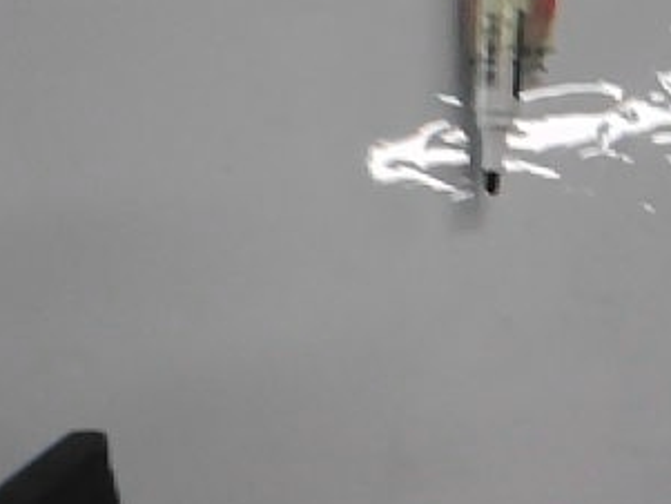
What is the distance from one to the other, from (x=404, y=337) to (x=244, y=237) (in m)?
0.061

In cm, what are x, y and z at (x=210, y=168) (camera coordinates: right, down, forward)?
(-3.9, -2.7, 35.5)

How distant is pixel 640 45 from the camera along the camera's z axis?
14.03 inches

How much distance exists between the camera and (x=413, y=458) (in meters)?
0.360

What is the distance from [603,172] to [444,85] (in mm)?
60

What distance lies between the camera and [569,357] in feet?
1.183

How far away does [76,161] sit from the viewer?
1.161ft

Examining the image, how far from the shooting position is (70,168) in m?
0.354

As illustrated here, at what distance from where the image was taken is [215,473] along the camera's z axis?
0.359 metres

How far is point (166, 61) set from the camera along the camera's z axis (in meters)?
0.353

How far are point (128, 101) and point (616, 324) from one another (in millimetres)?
173

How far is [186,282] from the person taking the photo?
356 mm

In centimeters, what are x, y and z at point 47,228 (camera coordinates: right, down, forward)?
(-8.7, -0.8, 35.4)

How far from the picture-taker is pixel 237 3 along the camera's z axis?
1.159 feet

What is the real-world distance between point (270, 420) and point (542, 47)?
0.147 m

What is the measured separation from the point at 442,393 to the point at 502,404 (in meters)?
0.021

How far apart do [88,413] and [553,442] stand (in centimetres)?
14.8

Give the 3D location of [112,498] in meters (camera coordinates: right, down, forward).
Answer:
(-0.022, 0.025, 0.117)
